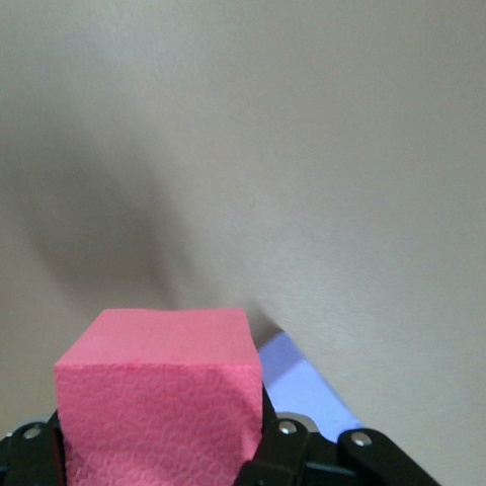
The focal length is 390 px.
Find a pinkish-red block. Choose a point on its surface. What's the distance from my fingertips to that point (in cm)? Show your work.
Where the fingertips would meet: pixel (171, 387), depth ≈ 16.4 cm
Pinkish-red block: pixel (159, 387), depth ≈ 11.6 cm
Forward = object depth - fingertip depth = 11.6 - 16.4 = -4.8 cm
Right of the fingertips ≈ 0.0 cm
Down from the fingertips ≈ -1.8 cm
Straight-line distance = √(forward² + right² + down²) = √((-4.8)² + 0.0² + (-1.8)²) = 5.1 cm
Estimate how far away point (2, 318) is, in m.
0.282
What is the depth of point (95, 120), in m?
0.271
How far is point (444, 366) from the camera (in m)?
0.282
